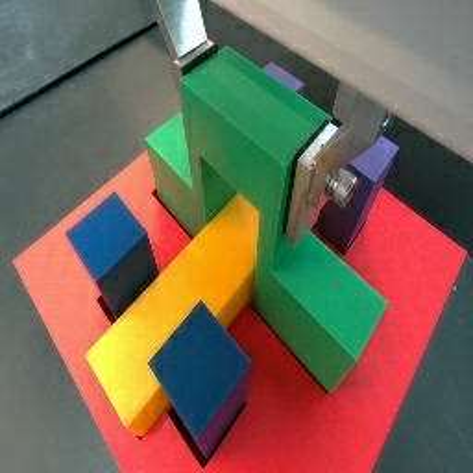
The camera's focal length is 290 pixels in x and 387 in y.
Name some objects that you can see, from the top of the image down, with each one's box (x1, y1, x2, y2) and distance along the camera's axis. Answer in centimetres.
1. purple block: [264, 63, 305, 94], 20.1 cm
2. purple block: [316, 137, 399, 253], 19.4 cm
3. red square board: [15, 153, 466, 473], 15.7 cm
4. blue block: [67, 194, 157, 318], 14.3 cm
5. yellow block: [87, 196, 259, 436], 16.7 cm
6. blue block: [150, 303, 251, 458], 11.6 cm

